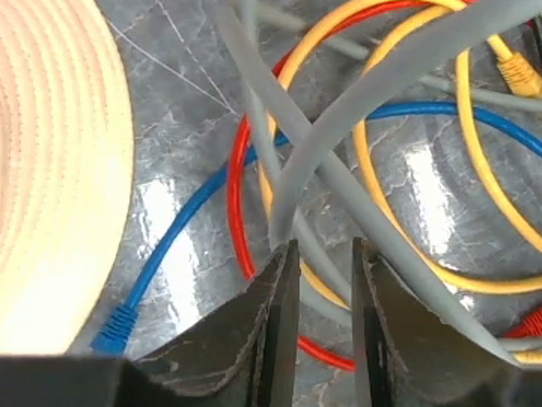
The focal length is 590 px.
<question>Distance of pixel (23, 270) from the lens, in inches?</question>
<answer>10.3 inches</answer>
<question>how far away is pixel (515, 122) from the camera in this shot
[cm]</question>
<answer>29.5 centimetres</answer>
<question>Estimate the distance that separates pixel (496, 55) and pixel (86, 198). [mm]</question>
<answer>208 millimetres</answer>
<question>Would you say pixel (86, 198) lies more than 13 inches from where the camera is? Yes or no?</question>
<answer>no</answer>
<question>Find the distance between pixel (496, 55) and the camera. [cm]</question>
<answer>28.7 centimetres</answer>
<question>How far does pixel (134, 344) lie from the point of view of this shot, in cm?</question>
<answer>29.2 centimetres</answer>
